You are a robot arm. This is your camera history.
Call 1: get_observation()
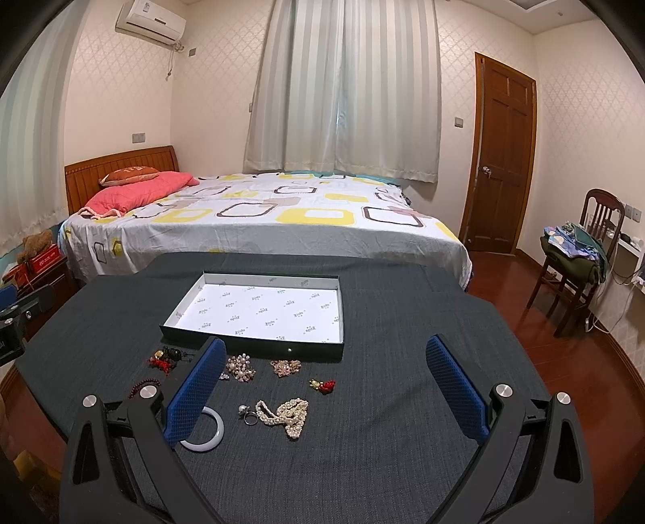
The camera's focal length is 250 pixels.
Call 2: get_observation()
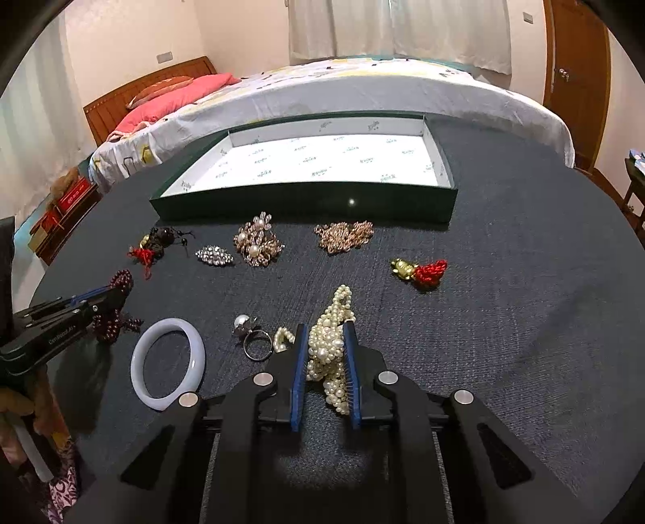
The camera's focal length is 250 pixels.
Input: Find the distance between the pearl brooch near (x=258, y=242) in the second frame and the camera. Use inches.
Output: Roughly 7.3 inches from the viewpoint.
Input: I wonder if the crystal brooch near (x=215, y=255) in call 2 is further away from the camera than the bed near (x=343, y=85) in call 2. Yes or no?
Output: no
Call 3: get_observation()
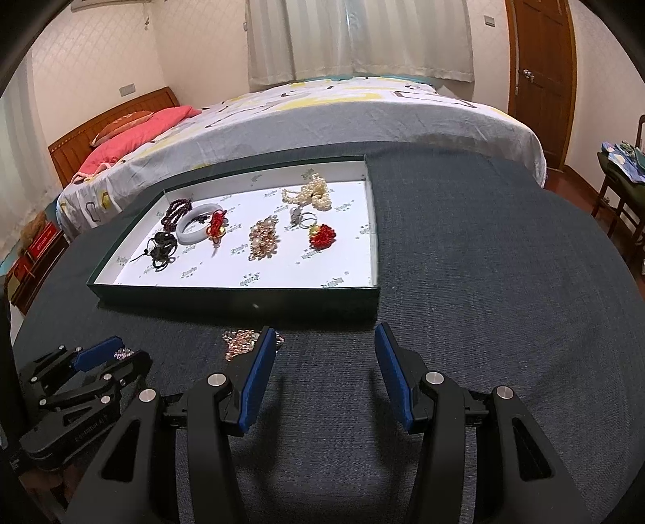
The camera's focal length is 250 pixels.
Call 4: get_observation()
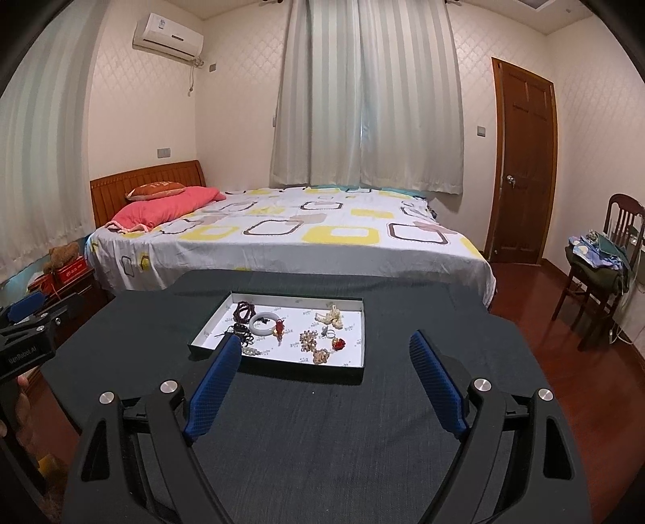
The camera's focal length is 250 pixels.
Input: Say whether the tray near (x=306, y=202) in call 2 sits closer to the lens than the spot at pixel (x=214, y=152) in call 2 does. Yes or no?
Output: yes
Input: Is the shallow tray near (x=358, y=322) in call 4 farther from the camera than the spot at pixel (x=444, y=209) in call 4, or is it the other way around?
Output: The spot at pixel (x=444, y=209) in call 4 is the more distant one.
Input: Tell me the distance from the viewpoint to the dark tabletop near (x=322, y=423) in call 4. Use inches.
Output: I'd estimate 12.2 inches.
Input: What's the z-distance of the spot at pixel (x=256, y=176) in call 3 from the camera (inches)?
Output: It's 12.4 inches away.
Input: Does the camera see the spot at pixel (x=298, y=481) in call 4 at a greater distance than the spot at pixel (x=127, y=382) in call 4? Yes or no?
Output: no
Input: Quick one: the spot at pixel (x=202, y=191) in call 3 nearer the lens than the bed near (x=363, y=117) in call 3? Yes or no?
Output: yes
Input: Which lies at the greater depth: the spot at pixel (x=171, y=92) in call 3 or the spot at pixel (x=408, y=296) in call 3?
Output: The spot at pixel (x=171, y=92) in call 3, by depth.
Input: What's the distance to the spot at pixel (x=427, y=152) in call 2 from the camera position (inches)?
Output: Looks like 10.6 inches.
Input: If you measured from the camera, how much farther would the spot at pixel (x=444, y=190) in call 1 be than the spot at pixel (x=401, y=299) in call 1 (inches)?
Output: Around 57.4 inches deeper.
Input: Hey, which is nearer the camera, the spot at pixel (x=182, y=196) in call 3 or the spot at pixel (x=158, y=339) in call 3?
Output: The spot at pixel (x=158, y=339) in call 3 is closer to the camera.
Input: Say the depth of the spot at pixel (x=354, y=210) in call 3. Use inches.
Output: Roughly 10.2 inches.
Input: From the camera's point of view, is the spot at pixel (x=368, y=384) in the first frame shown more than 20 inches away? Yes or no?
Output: no
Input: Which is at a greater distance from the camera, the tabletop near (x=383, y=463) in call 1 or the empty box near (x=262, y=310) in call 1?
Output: The empty box is the farther one.
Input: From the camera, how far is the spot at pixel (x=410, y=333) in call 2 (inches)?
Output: Estimated at 5.3 inches.
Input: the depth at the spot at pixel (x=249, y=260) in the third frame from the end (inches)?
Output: It's about 7.5 inches away.
